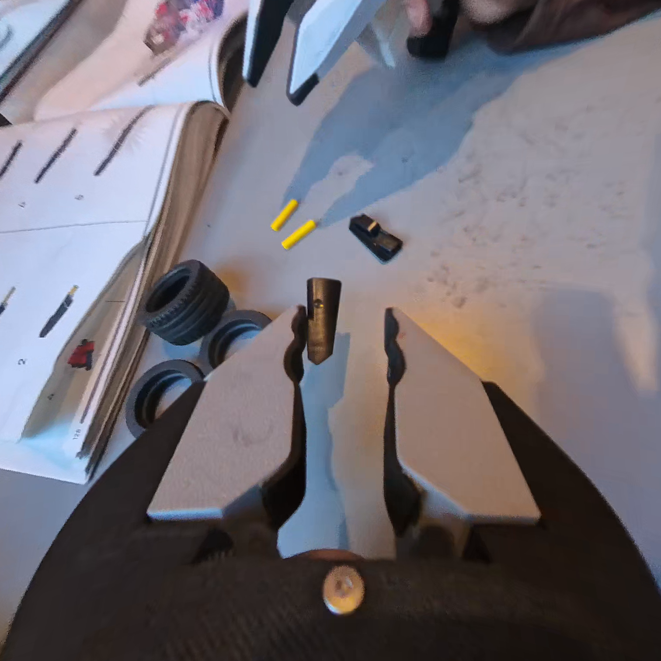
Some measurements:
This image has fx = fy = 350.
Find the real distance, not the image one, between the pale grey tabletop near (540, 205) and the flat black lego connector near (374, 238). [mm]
89
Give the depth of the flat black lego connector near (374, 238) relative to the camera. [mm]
198
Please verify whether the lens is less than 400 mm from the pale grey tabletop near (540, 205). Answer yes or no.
Yes
